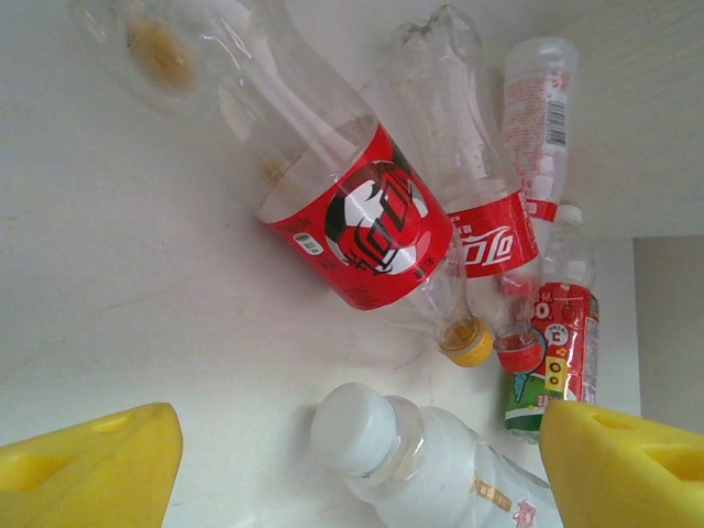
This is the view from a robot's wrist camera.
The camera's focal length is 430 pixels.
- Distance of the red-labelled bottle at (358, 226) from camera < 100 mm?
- No.
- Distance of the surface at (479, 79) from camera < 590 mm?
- Yes.
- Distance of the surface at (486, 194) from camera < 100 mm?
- No.
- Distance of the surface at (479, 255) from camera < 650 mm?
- Yes.
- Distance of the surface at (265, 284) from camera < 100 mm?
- No.
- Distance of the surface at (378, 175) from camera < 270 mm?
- Yes.
